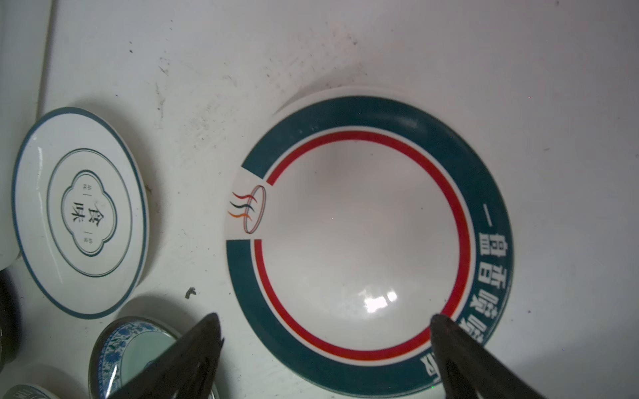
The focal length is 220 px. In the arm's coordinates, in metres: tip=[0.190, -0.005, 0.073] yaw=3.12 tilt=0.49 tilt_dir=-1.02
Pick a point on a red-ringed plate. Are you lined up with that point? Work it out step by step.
Red-ringed plate: pixel (363, 224)
Going straight down, the gripper lands at: (346, 268)
Gap right in the picture ≈ 0.011 m
Gap up in the picture ≈ 0.030 m
Picture right, in the arm's axes = (cos(yaw), sin(yaw)) = (cos(3.12), sin(3.12)) = (-1.000, 0.022)
Picture up, in the arm's axes = (-sin(yaw), cos(yaw)) = (-0.022, -1.000)
Move = gap right · picture right + gap up · picture up = 0.011 · (-1.000, 0.022) + 0.030 · (-0.022, -1.000) = (-0.012, -0.030) m
Goal = tip + move = (0.190, -0.005) + (-0.012, -0.030) = (0.178, -0.035) m
Distance to move = √((-0.012)² + (-0.030)²) = 0.032 m
Lined up (within 0.02 m)? 0.032 ≥ 0.02, so no
